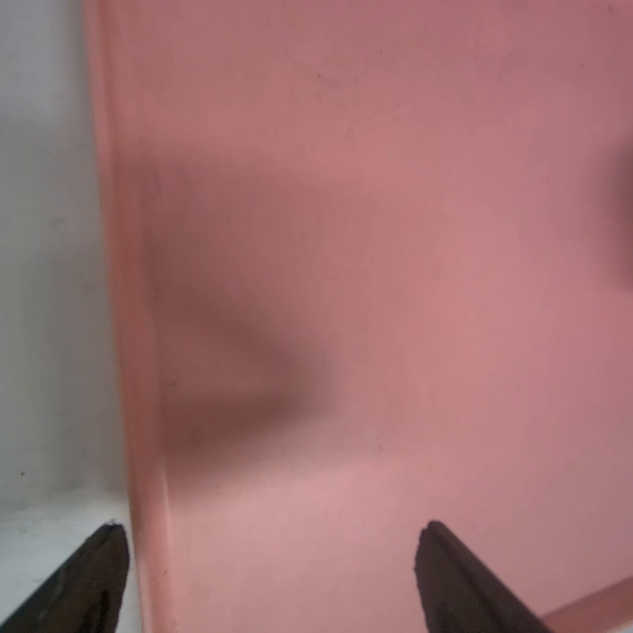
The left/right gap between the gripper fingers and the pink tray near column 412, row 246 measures 46 millimetres to the right.
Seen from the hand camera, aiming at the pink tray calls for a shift up.
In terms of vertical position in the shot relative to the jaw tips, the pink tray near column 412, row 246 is further up.
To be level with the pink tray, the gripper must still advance 62 millimetres.
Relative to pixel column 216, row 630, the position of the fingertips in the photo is higher.
